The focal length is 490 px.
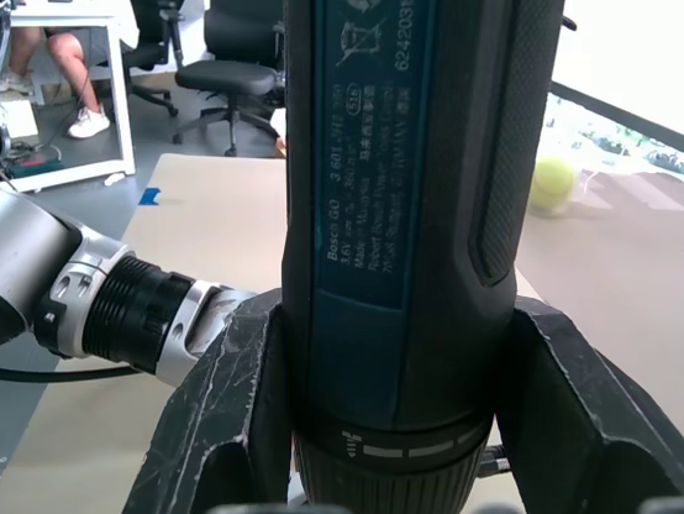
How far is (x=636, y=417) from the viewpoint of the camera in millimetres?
59

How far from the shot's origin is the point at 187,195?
561 mm

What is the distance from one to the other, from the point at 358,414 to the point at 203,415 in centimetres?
2.5

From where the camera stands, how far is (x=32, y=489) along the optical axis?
25.6cm

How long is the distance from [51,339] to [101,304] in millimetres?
30

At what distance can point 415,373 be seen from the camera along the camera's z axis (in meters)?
0.070

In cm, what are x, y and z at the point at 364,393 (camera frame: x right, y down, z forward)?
(0.3, 2.1, 7.3)

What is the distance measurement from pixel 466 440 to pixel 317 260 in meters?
0.041

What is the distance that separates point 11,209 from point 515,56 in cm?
27.1

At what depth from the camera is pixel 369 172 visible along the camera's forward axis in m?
0.061

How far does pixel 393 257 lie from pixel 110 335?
22.8cm

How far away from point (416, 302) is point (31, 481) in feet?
0.938

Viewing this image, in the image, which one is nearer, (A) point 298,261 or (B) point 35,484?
(A) point 298,261

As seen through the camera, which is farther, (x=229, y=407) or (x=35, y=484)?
(x=35, y=484)

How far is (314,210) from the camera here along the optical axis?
6.7 centimetres

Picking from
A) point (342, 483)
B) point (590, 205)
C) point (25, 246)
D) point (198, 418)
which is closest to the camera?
point (198, 418)

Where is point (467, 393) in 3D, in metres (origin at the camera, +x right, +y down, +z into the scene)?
(0.020, 0.021, 0.075)

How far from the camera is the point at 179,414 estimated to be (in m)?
0.062

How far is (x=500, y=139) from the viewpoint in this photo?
0.195 ft

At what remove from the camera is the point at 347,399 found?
0.075m

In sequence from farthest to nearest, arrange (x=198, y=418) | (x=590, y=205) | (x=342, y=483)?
1. (x=590, y=205)
2. (x=342, y=483)
3. (x=198, y=418)

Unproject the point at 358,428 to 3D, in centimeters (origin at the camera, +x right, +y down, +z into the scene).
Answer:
(0.3, 2.7, 7.7)
